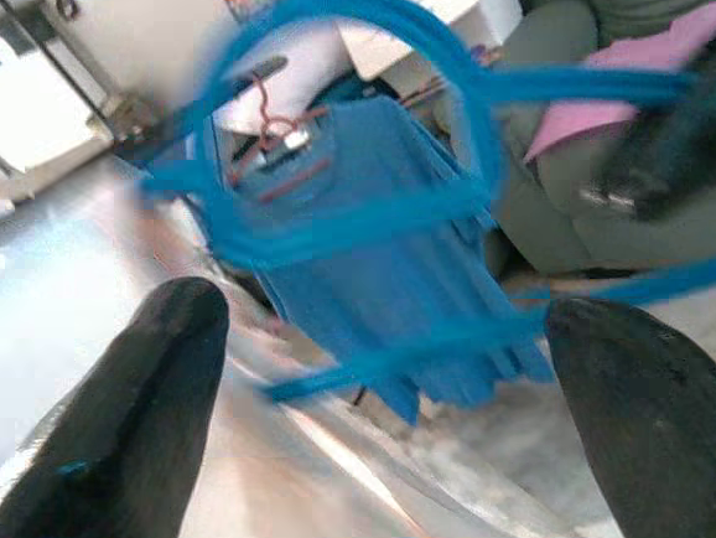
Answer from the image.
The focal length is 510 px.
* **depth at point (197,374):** 0.08 meters
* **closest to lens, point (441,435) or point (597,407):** point (597,407)
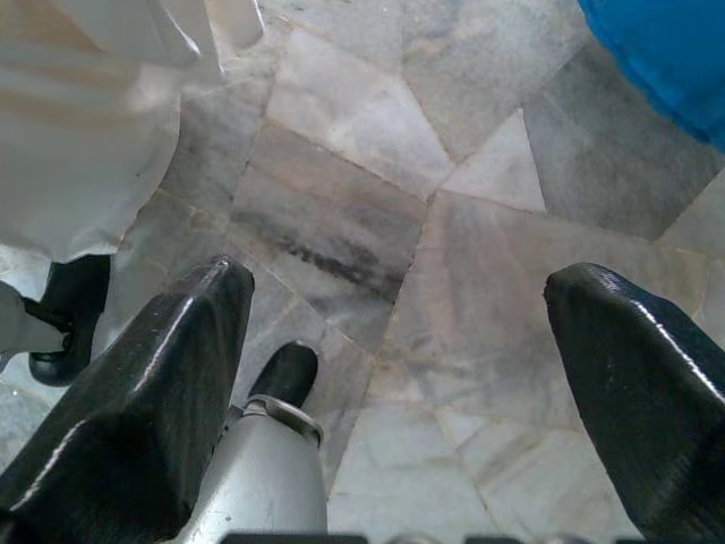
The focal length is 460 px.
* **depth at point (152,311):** 0.07 meters
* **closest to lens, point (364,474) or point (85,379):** point (85,379)
